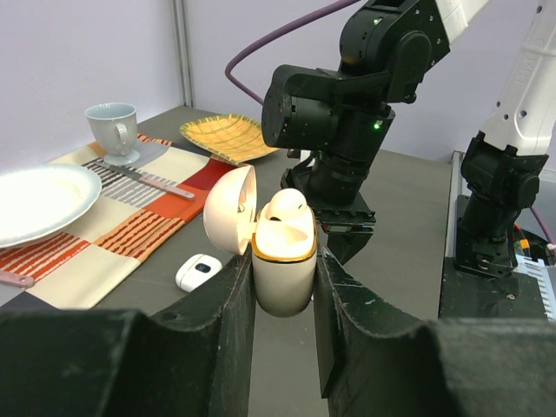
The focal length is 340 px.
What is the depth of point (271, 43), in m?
0.80
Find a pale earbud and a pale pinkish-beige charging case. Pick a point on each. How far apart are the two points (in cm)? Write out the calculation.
Pale earbud: at (288, 203), depth ~ 13.3 cm
Pale pinkish-beige charging case: at (284, 242), depth ~ 11.3 cm
Gap across the image ~ 1.3 cm
Depth gap = 13.3 - 11.3 = 2.0 cm
Straight-line distance = sqrt(gap across the image**2 + depth gap**2) = sqrt(1.3**2 + 2.0**2) = 2.4 cm
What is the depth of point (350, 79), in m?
0.28
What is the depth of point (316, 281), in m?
0.12
